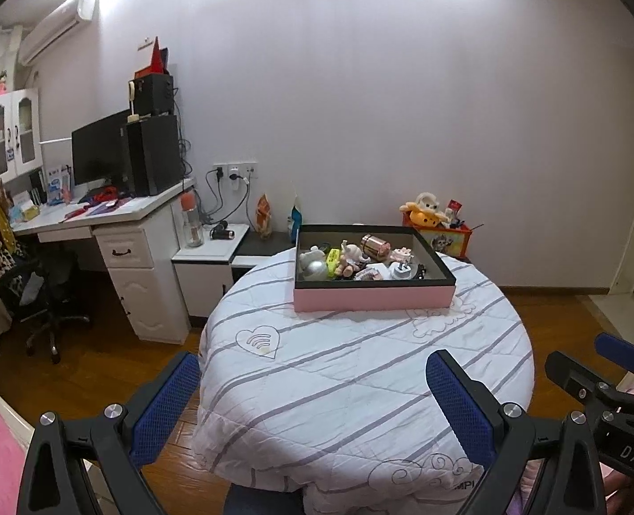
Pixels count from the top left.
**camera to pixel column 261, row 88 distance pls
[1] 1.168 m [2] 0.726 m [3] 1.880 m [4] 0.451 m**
[1]

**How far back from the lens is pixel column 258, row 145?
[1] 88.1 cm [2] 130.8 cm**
[2]

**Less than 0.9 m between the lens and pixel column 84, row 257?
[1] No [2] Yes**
[1]

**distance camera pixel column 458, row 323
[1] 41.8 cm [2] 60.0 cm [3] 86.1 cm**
[1]

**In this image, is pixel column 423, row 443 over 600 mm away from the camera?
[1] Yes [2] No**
[2]

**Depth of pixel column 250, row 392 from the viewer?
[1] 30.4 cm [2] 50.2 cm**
[1]

